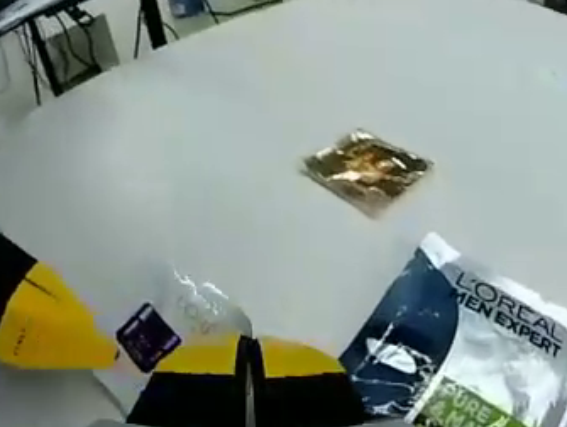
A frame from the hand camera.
nearer of the point at [170, 219] and the point at [547, 105]: the point at [170, 219]
measured distance the point at [225, 46] to the point at [547, 105]: 391 mm
Euclidean the point at [369, 158]–the point at [442, 258]: 91 mm
the point at [369, 158] vs the point at [225, 46] nearer camera: the point at [369, 158]
the point at [456, 329] z-depth: 138 mm
distance between the point at [456, 329] and the point at [143, 4]: 745 mm
camera distance the point at [143, 4] minus the point at [442, 258]: 424 mm
